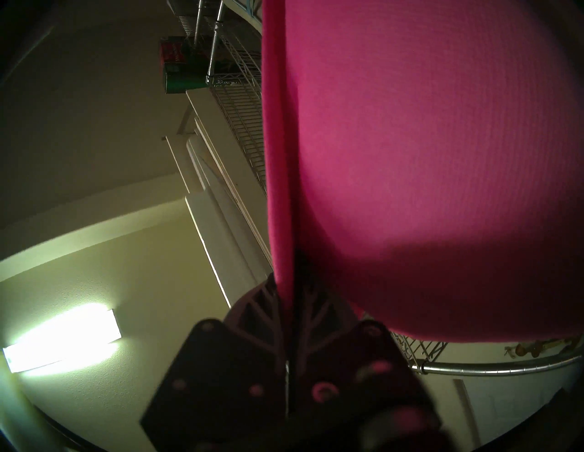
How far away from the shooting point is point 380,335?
7.2 cm

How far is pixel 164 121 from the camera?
186.7 centimetres

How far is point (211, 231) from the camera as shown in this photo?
2.372 ft

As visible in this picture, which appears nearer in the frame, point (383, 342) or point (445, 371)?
point (383, 342)

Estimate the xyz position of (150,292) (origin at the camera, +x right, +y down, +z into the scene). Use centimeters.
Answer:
(-104.7, 51.2, 154.5)

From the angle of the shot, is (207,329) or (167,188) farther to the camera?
(167,188)

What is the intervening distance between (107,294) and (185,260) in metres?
0.63

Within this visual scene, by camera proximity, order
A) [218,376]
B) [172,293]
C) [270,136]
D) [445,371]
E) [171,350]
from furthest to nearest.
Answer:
[172,293] > [171,350] > [445,371] > [270,136] > [218,376]

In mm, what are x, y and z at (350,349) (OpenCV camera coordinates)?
(19, 40, 67)

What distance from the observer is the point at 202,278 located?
1.73 m

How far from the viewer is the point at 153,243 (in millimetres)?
1692

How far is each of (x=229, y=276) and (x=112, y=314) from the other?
4.482 ft

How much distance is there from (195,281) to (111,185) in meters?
1.00

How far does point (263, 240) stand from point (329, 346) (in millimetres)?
638

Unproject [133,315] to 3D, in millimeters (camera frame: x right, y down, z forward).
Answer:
(-1135, 661, 1440)

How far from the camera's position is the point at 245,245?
73.7cm

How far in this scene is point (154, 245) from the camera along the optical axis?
5.543ft

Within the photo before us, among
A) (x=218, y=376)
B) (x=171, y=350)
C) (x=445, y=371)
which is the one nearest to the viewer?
(x=218, y=376)

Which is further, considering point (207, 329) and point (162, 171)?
point (162, 171)

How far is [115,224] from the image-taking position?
145.5cm

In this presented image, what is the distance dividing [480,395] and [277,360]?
1426 millimetres

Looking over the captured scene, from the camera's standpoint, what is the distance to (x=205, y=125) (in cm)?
77.6

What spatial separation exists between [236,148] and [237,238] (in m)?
0.32
